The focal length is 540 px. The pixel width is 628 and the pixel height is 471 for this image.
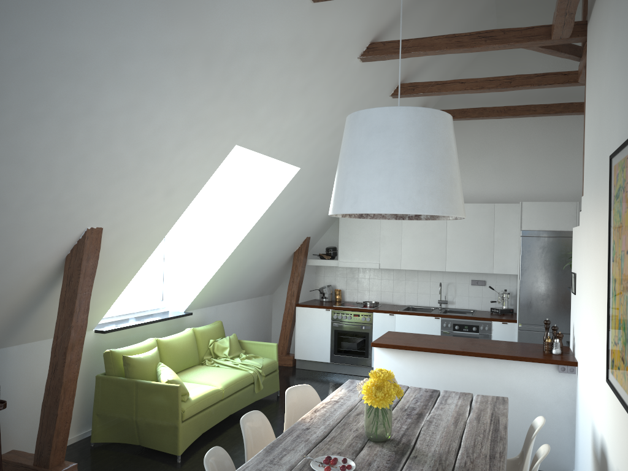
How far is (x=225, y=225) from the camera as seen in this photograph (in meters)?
6.11

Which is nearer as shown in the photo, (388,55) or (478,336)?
(388,55)

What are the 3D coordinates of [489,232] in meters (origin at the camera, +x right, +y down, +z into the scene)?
(2.27, -0.04, 7.04)

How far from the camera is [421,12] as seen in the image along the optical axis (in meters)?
5.26

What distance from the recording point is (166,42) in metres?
3.08

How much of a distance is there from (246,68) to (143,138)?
883 mm

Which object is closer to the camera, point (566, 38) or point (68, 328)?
point (68, 328)

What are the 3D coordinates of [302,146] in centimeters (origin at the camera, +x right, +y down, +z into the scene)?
(-12, -89, 543)

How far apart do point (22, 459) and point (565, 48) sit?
5.47 metres

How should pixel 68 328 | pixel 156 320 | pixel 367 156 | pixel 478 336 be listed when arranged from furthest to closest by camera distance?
pixel 478 336, pixel 156 320, pixel 68 328, pixel 367 156

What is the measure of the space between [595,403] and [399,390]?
1.42 m

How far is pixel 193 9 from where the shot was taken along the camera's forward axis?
10.0 feet

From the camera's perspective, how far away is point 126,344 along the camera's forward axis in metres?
5.35

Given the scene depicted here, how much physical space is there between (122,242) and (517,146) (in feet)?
17.8

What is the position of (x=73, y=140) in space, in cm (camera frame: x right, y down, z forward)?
(-137, -54, 309)

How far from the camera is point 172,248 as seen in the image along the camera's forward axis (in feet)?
20.8

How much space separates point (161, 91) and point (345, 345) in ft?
16.1

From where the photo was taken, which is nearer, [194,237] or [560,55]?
[560,55]

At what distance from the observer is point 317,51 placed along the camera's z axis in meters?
4.36

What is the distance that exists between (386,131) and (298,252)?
5.33 meters

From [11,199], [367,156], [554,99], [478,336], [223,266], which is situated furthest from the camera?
[554,99]

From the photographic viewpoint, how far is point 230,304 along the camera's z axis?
7326mm

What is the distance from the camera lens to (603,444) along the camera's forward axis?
3030 millimetres
